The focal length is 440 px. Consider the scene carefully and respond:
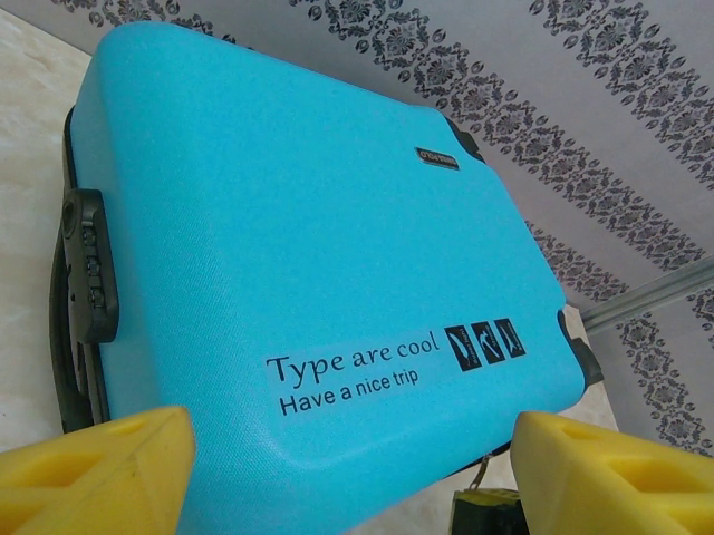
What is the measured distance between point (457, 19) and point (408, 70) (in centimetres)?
7.2

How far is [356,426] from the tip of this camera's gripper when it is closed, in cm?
10.3

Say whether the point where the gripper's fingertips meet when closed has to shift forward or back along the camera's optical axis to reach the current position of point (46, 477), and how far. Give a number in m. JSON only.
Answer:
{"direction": "back", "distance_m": 0.024}

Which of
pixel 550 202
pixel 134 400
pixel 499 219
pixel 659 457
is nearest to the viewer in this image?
pixel 659 457

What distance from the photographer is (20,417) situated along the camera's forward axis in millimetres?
289

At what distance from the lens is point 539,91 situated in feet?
1.688

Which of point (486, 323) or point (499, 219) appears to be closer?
point (486, 323)

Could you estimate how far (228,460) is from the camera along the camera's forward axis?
160 mm

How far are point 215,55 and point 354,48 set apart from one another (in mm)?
257

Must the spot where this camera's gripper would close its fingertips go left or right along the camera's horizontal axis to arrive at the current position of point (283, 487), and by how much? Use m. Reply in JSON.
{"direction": "left", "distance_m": 0.025}

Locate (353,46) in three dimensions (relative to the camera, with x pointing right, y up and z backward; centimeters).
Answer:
(0.4, 24.2, -47.0)

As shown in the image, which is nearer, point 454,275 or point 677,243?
point 454,275

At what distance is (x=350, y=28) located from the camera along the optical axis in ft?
1.492

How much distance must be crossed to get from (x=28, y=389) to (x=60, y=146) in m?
0.225

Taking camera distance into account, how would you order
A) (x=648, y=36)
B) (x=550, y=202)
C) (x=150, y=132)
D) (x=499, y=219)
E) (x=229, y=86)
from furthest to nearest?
1. (x=550, y=202)
2. (x=648, y=36)
3. (x=499, y=219)
4. (x=229, y=86)
5. (x=150, y=132)

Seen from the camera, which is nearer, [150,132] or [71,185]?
[150,132]

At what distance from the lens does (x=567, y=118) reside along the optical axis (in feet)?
1.782

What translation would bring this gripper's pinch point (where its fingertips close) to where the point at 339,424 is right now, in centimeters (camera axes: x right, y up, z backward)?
(-0.5, -3.1, -9.3)

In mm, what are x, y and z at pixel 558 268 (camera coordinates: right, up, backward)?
(380, 6, -795)

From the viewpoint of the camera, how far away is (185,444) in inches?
3.55

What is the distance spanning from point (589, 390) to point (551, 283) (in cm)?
50.1

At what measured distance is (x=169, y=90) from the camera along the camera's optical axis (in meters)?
0.224

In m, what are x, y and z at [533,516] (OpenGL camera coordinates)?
(0.036, -0.048, -0.084)

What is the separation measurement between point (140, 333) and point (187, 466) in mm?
112

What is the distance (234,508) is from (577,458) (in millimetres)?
133

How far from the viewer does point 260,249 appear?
0.207 metres

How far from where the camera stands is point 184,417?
8.9 centimetres
